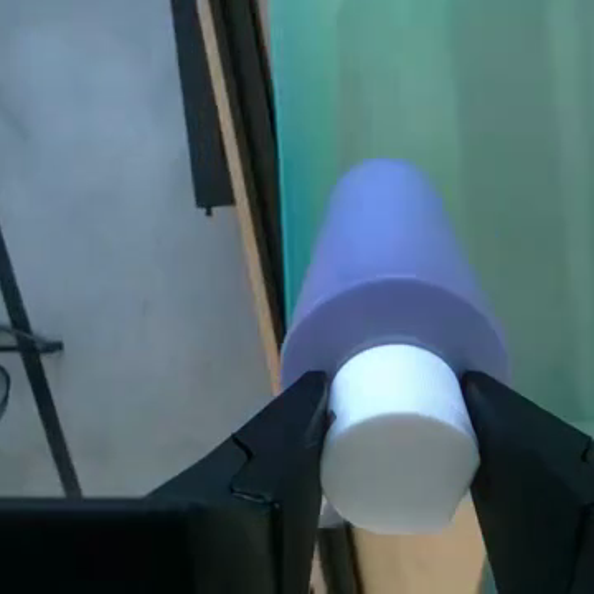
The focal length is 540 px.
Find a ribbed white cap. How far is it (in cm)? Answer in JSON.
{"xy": [400, 456], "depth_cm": 8.8}
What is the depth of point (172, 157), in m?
1.255
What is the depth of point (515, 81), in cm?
26.4
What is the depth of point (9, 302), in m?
1.511
